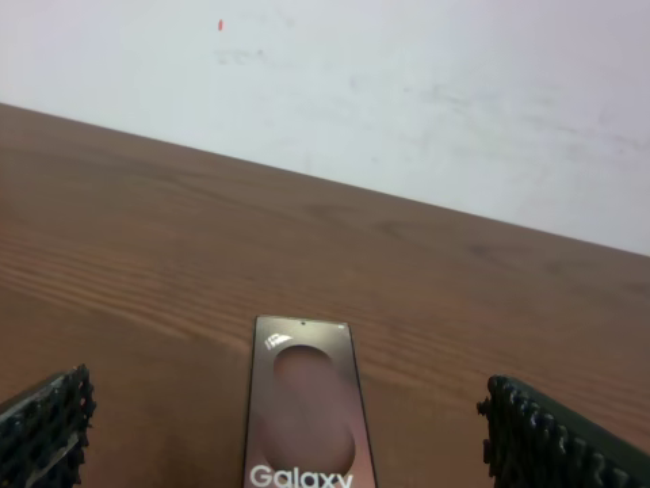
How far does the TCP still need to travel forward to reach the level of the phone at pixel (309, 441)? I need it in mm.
113

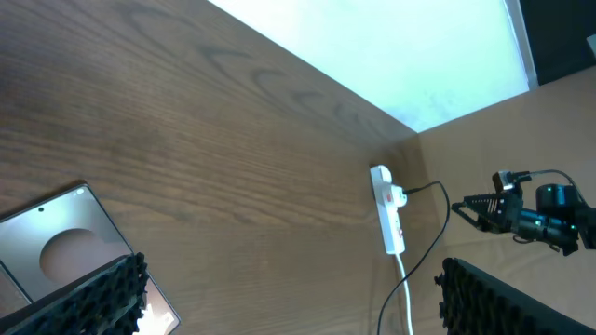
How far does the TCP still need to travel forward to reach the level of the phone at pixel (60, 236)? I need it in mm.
128

